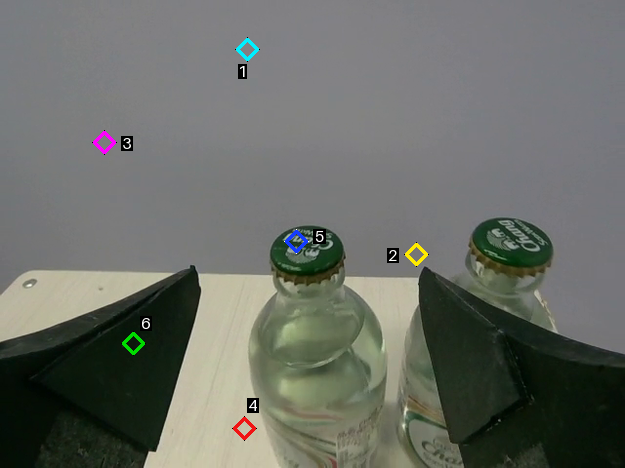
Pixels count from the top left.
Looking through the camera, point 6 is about 99 millimeters away.
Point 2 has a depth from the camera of 509 millimeters.
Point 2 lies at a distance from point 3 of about 414 millimeters.
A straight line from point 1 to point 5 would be 301 millimeters long.
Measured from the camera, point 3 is 457 millimeters away.
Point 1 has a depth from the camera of 371 millimeters.
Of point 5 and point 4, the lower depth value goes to point 5.
